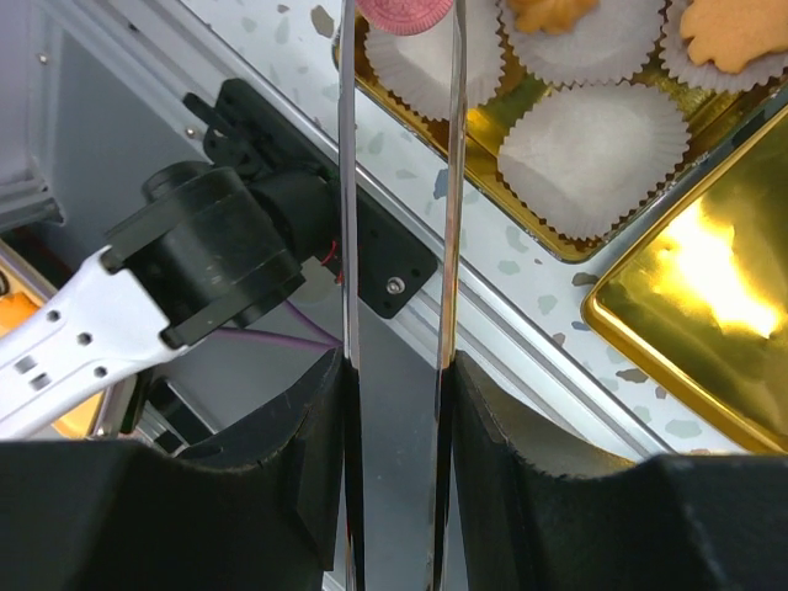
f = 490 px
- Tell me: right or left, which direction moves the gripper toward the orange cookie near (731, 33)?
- Right
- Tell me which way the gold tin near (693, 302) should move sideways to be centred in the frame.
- Left
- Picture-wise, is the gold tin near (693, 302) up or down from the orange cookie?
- Down
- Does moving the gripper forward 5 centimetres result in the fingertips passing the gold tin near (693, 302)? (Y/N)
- N
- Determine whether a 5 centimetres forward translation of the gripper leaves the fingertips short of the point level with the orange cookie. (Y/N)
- Y
